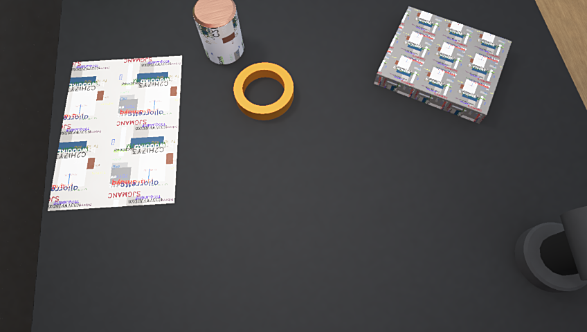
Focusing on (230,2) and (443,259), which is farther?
(230,2)

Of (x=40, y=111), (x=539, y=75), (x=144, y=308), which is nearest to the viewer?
(x=144, y=308)

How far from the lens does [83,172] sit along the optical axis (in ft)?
2.28

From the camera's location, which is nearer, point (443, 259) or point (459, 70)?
point (443, 259)

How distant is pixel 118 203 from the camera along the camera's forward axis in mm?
675

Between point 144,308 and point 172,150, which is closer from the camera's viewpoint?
point 144,308

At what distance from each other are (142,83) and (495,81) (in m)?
0.64

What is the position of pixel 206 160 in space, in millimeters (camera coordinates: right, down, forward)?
(-150, -10, 701)

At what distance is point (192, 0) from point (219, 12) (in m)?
0.19

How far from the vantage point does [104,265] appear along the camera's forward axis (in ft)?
2.09

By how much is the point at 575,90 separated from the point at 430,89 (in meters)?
0.28

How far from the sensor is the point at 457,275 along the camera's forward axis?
62.2 centimetres

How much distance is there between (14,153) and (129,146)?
0.35 m

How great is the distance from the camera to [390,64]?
728mm

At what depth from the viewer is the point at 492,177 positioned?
2.231 feet

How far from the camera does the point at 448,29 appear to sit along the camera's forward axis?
755 mm

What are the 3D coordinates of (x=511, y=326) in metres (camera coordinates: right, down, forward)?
(0.320, 0.235, 0.594)

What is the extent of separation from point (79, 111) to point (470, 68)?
71.0 cm

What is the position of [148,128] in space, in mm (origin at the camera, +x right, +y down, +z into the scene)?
(-260, -66, 725)

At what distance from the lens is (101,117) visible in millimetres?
736

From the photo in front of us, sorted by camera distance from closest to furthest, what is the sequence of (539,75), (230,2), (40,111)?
(230,2), (539,75), (40,111)

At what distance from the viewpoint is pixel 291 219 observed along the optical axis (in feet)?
2.16

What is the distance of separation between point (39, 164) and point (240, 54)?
57.3 cm
